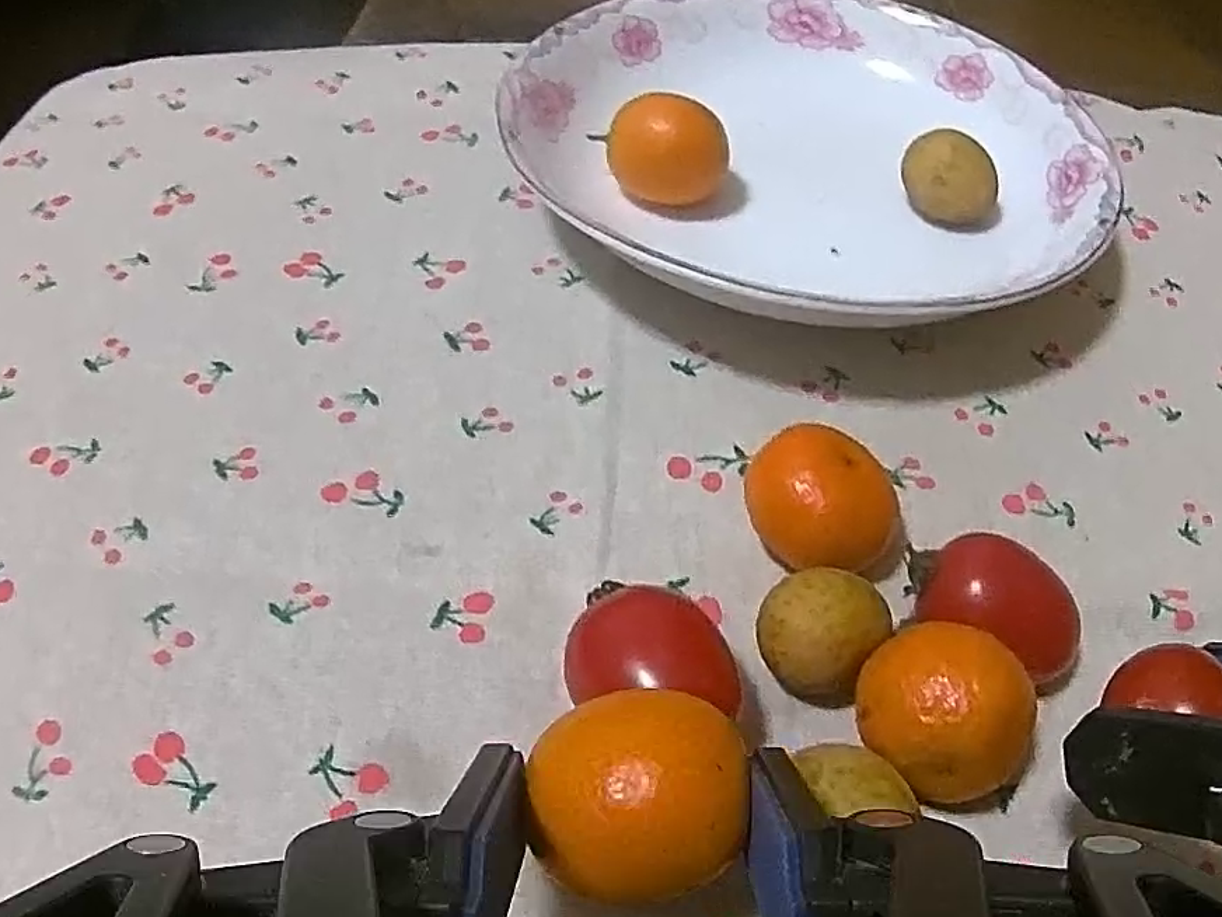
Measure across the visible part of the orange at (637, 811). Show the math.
True span ≈ 3.0 cm
Edges: (637, 690), (637, 903)
Span in pixels = 903 - 690 = 213 px
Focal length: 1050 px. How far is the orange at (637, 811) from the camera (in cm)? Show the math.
Distance = focal length · true span / span in pixels = 1050 · 3.0 / 213 = 14.8 cm
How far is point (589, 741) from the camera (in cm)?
14.1
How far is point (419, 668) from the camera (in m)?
0.21
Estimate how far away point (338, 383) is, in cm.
25.7
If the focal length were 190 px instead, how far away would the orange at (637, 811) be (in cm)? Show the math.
Distance = focal length · true span / span in pixels = 190 · 3.0 / 213 = 2.7 cm
